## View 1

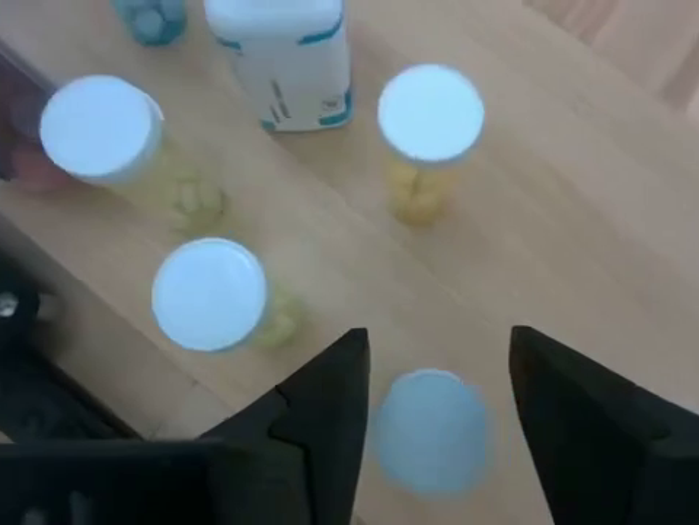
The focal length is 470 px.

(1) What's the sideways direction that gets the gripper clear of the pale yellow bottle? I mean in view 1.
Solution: right
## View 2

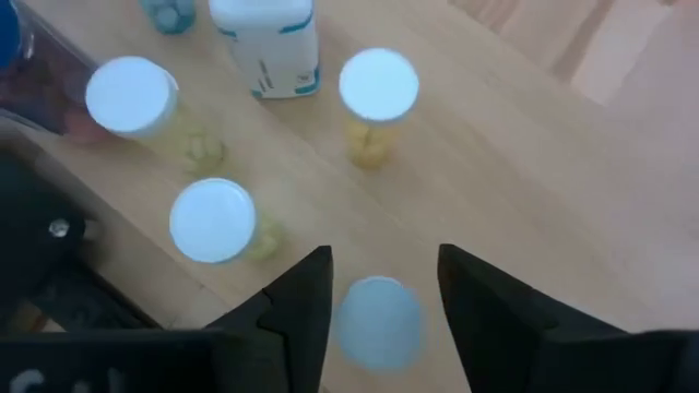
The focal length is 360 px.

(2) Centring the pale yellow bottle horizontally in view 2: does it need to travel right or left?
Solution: right
